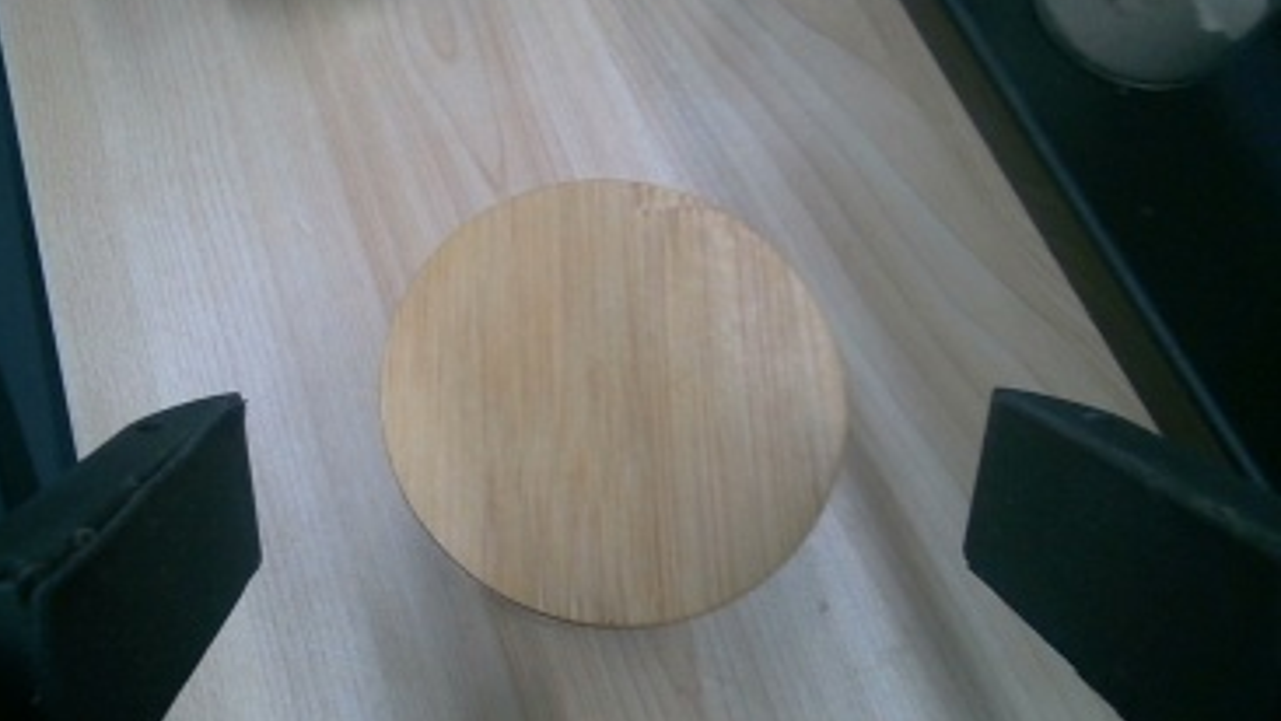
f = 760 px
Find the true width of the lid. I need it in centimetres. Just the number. 6.7
